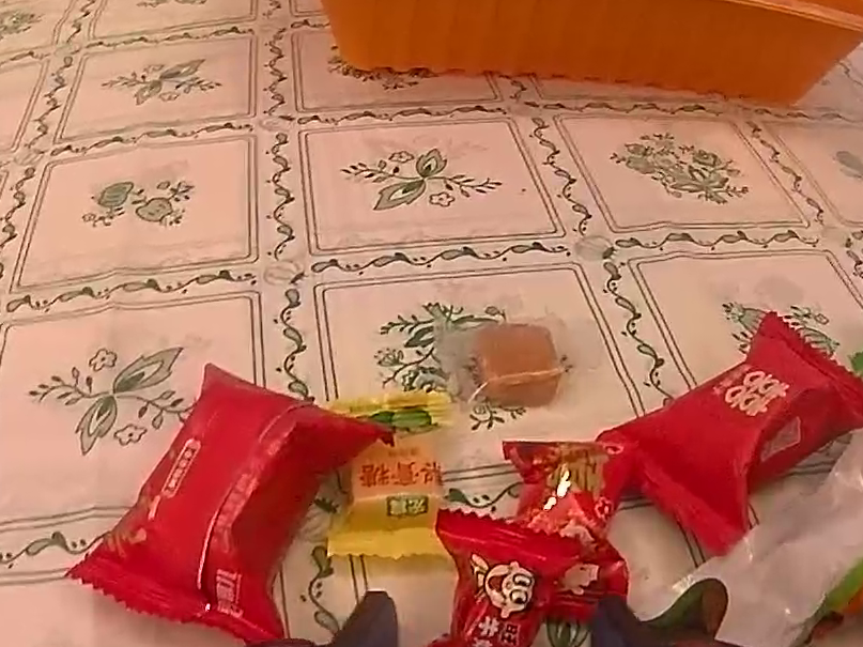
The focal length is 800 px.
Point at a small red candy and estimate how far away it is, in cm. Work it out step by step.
Position in the image: (573, 480)
Opposite edges: (568, 442), (568, 619)
Apparent span = 619 − 442 = 177 px
Physical span ≈ 4.2 cm
Depth = focal length × physical span / apparent span = 800 × 4.2 / 177 = 19.0 cm
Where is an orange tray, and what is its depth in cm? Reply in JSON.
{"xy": [687, 8], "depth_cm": 28.2}
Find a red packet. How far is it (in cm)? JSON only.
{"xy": [211, 524], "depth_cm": 15.5}
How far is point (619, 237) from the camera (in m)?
0.27
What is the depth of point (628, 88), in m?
0.33
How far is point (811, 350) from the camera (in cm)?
20.6
